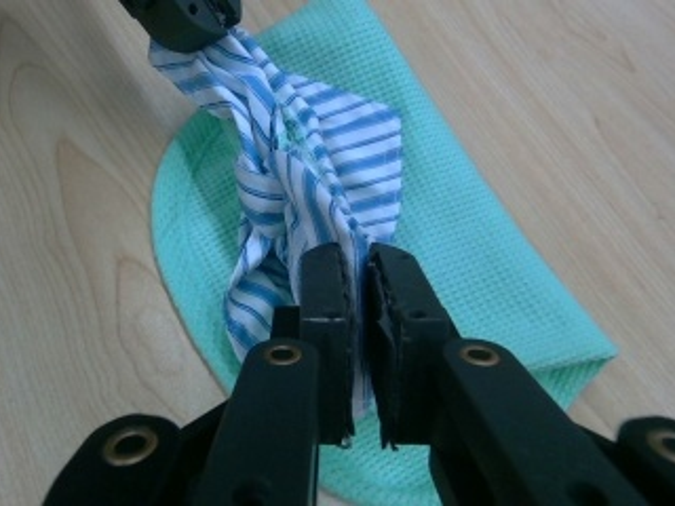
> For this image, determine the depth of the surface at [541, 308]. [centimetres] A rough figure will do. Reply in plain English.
The depth of the surface at [541, 308] is 16 cm.
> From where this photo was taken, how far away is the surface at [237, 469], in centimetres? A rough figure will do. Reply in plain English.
The range from the camera to the surface at [237, 469] is 5 cm.
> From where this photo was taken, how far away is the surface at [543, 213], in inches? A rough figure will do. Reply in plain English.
In camera coordinates, the surface at [543, 213] has a depth of 8 in.
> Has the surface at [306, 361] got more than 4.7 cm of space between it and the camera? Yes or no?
yes
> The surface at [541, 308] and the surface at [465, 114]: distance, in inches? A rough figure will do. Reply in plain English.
A straight line from the surface at [541, 308] to the surface at [465, 114] would be 4 in long.
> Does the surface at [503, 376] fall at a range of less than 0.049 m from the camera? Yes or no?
no
